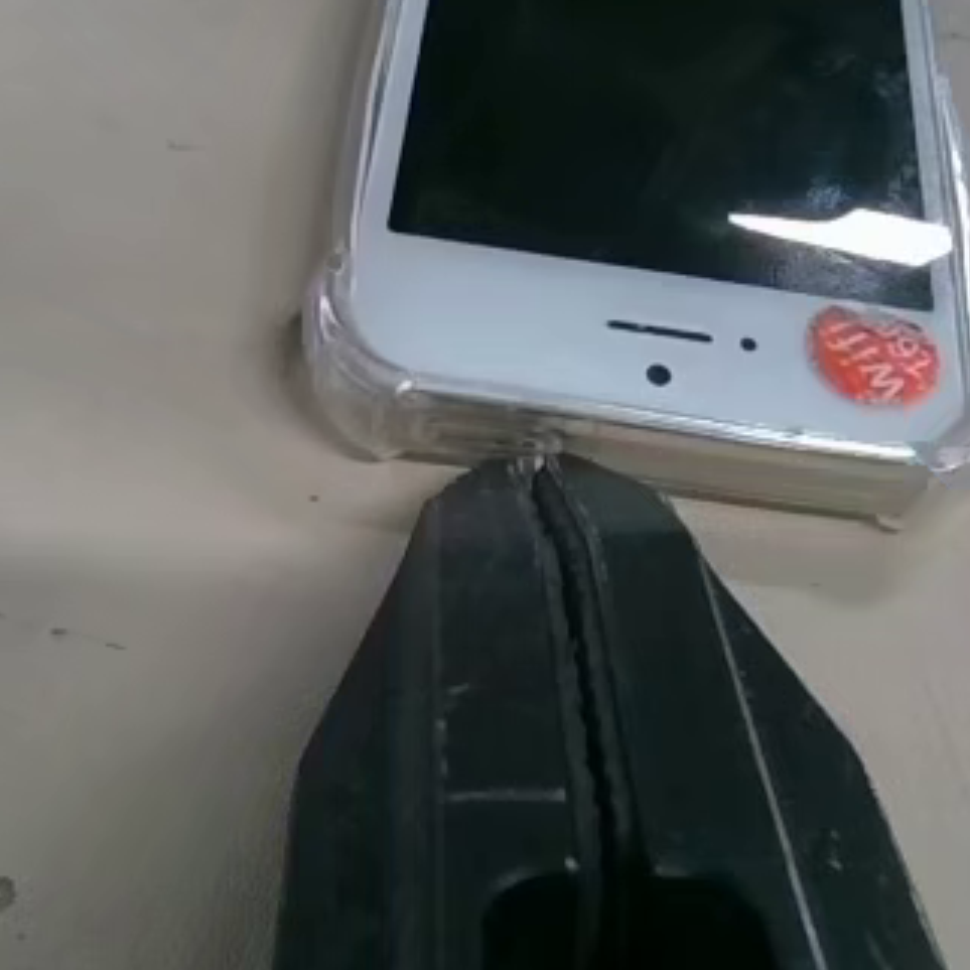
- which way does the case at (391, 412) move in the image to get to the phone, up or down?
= up
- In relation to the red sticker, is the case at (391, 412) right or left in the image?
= left
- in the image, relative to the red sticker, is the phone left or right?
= left
